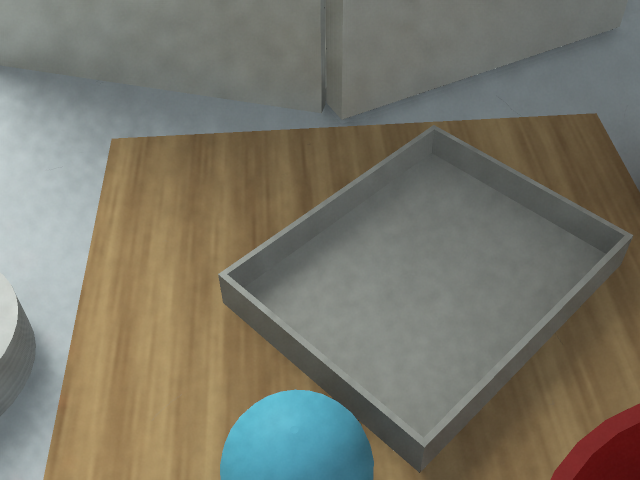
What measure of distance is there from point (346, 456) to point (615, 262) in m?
0.132

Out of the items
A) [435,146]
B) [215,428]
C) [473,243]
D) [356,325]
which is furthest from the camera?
[435,146]

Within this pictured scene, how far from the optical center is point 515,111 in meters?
0.329

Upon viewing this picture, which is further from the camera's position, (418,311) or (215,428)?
(418,311)

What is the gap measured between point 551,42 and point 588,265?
142 mm

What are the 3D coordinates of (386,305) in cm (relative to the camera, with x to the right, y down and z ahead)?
(2.3, 2.2, 24.9)

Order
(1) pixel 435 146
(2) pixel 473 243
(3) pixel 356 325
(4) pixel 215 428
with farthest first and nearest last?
(1) pixel 435 146 > (2) pixel 473 243 > (3) pixel 356 325 > (4) pixel 215 428

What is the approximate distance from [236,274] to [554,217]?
4.72 inches

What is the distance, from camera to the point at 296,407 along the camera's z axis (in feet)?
0.595

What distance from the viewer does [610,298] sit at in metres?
0.253

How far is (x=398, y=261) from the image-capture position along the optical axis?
262 millimetres

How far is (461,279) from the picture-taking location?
25.6 centimetres

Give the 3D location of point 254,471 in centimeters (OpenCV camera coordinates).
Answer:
(-1.6, 5.5, 17.4)

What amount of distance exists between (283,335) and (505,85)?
18.1 cm

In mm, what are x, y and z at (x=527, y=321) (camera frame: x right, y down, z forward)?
(69, 27, 243)

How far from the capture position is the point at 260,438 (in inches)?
6.95

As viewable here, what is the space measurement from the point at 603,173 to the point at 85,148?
217 mm

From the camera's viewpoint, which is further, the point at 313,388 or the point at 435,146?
the point at 435,146

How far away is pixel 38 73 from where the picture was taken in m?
0.354

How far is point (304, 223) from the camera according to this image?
0.857ft

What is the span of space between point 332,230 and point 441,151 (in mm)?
61

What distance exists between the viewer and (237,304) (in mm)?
245
